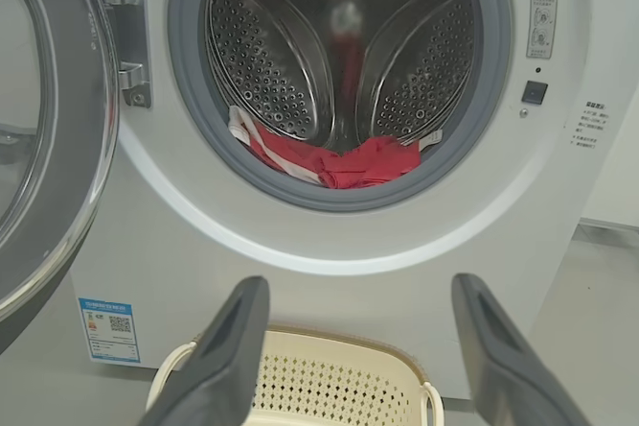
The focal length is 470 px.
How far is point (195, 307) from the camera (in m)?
0.575
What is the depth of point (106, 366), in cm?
64.9
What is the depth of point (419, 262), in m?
0.548
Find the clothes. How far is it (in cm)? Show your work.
Pixel: (336, 158)
Edge pixels: (237, 139), (410, 171)
Apparent size = √((410 − 237)² + (171 − 139)²) = 176 px
Real size ≈ 19.2 cm
Depth = focal length × real size / apparent size = 470 × 19.2 / 176 = 51.3 cm
